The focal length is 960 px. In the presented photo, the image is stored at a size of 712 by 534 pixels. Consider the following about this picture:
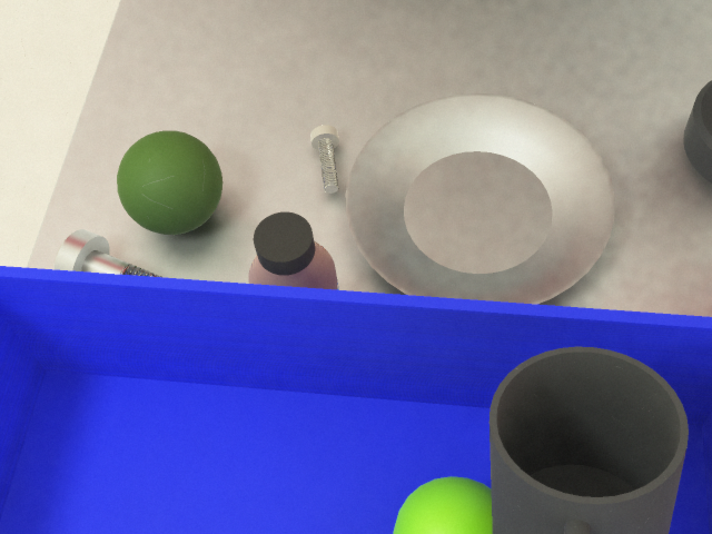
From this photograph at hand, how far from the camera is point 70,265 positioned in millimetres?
585

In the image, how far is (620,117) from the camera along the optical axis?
65.9 centimetres

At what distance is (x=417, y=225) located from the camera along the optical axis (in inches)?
24.39

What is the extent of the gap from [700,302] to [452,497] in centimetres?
22.2

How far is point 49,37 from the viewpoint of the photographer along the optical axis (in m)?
1.928

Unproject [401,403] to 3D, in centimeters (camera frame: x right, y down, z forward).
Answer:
(2.6, 8.0, 55.8)

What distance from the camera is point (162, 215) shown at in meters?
0.588

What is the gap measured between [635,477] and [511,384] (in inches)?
3.65

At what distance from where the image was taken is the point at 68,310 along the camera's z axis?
0.507m

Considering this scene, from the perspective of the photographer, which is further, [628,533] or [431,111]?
[431,111]

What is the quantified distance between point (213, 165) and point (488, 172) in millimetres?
182

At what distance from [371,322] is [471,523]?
10.8cm

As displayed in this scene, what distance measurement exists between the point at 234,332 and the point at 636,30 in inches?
15.42

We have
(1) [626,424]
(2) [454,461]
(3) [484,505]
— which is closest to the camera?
(1) [626,424]

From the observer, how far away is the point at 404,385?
1.769 ft

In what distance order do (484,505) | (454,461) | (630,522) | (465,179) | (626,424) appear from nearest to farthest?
(630,522) → (626,424) → (484,505) → (454,461) → (465,179)

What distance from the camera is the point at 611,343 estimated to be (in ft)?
1.529

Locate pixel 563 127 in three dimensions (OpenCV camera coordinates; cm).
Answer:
(13.8, -9.3, 63.4)

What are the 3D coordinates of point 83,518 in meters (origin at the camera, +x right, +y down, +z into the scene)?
(-0.152, 0.141, 0.535)

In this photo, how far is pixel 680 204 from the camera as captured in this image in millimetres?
620

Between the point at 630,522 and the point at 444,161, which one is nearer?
the point at 630,522

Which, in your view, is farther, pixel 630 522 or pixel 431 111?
pixel 431 111

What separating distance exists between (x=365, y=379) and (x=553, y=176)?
0.197 meters
